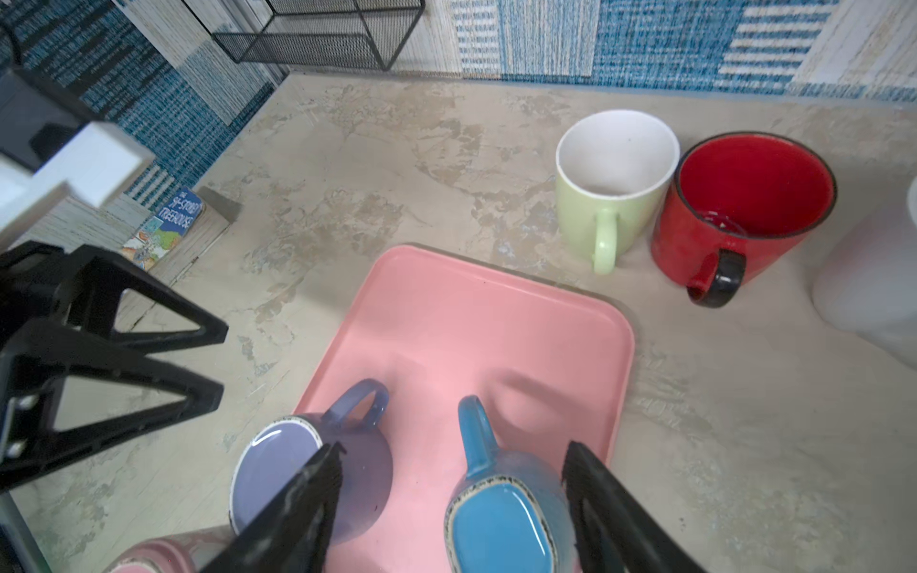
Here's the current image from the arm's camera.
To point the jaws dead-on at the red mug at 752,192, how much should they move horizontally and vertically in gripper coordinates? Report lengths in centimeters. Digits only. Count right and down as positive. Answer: +24.2, -3.2
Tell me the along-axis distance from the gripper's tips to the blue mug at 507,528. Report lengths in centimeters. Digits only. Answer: 2.6
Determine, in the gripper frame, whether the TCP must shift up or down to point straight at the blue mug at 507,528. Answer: down
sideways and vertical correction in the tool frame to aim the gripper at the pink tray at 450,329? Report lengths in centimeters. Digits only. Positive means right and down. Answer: +0.1, +9.5
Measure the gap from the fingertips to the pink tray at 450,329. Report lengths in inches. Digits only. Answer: 8.8
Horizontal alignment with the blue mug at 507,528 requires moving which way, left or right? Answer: right
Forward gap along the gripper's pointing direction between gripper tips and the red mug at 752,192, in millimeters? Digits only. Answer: 195
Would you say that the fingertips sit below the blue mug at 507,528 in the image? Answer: no
